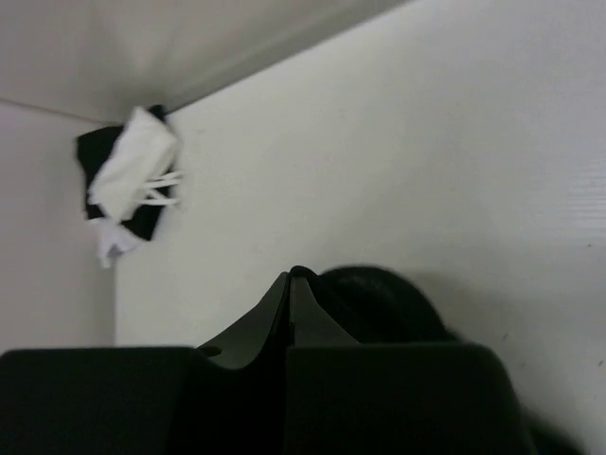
- the depth at the spot at (549, 393), in centimetres? Return JSON.
- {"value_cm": 24.0}
- Distance between the spot at (389, 128) and the spot at (78, 55) please
Report lengths in centimetres. Return JSON.
- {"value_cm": 42.5}
- Quick one: depth of the spot at (40, 125), in centimetres? Return JSON.
- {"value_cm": 69.6}
- distance from camera to the spot at (19, 105), in centimetres? Return JSON.
- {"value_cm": 66.6}
- Tell me which of the spot at (78, 55) and the spot at (374, 409) is more distant from the lens. Return JSON.
- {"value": "spot at (78, 55)"}
- How far does the spot at (549, 393) sit from the spot at (40, 125), in centimetres? Return JSON.
- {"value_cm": 85.8}
- Please determine how far apart the spot at (19, 105) and the spot at (445, 105) are. Report lengths in centimetres. Return JSON.
- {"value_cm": 74.3}
- Would the spot at (389, 128) be more than 19 cm from the camera in this shot? Return JSON.
- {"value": true}
